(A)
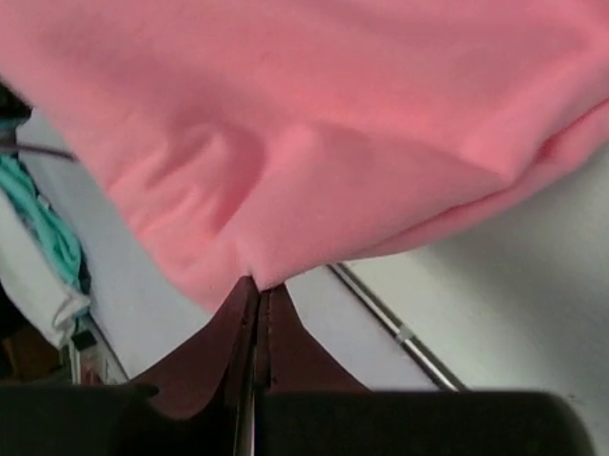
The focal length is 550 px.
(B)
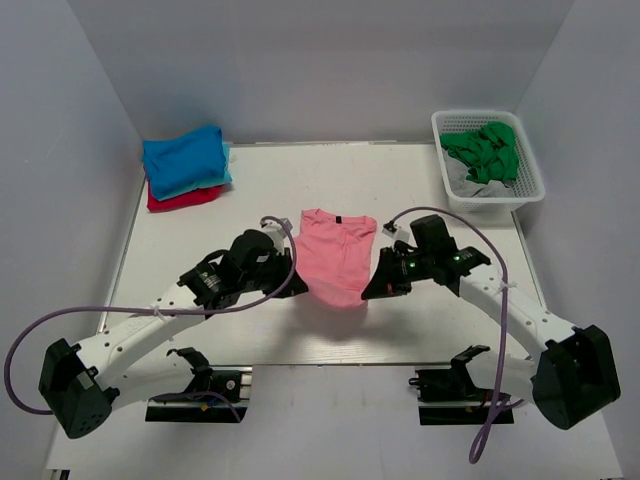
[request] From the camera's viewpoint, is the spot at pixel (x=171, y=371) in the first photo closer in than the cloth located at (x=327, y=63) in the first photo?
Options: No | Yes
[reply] Yes
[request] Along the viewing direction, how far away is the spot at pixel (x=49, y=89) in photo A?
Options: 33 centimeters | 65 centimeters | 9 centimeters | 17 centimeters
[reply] 17 centimeters
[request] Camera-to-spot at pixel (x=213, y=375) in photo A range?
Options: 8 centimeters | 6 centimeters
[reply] 8 centimeters
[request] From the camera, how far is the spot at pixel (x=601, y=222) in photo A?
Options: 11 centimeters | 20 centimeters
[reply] 20 centimeters
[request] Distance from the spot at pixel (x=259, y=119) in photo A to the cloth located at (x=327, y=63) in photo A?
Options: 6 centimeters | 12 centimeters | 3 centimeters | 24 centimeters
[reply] 3 centimeters
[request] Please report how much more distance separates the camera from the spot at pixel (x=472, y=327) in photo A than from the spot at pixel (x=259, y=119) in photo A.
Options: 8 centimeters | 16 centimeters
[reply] 8 centimeters
